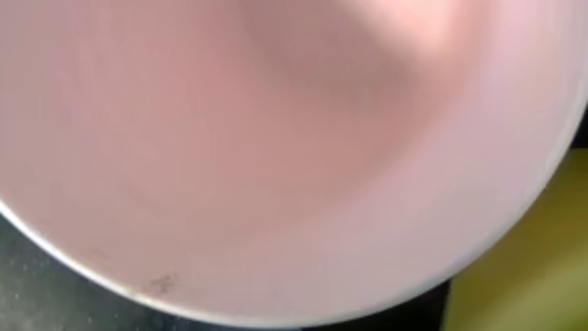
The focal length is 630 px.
The distance between the lens and the spot at 18,199 is 8 centimeters.
The spot at 149,222 has a depth from the camera of 9 centimeters.
The spot at 579,299 lies at roughly 8 centimeters from the camera.
The distance from the camera to the spot at 211,237 comes out to 9 centimeters.
From the viewpoint of this photo, the spot at 14,326 is 19 centimeters away.
Along the camera's viewing axis, the spot at 53,104 is 9 centimeters out.
